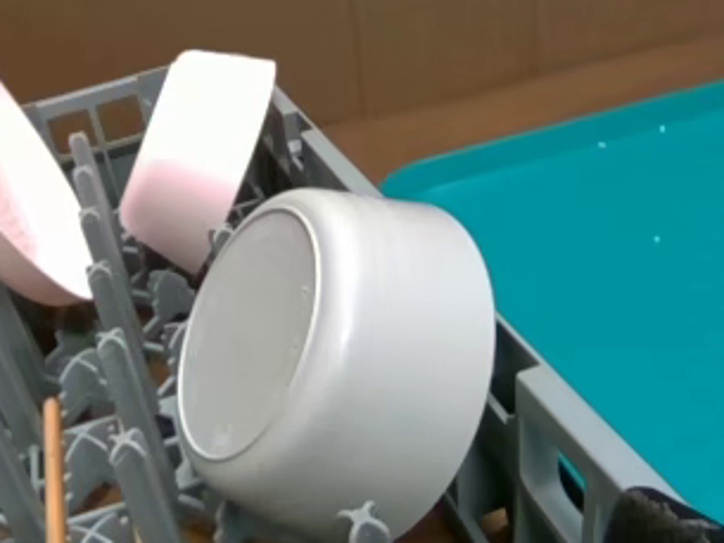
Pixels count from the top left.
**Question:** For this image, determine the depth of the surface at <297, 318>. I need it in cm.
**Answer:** 21.5 cm.

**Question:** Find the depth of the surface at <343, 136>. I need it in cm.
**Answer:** 59.4 cm.

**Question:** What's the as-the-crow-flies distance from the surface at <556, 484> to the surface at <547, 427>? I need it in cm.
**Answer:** 2.6 cm.

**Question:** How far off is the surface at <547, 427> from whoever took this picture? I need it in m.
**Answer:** 0.201 m.

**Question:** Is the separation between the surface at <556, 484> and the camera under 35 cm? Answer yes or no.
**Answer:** Yes.

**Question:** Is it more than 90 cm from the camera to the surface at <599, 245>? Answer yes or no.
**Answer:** No.

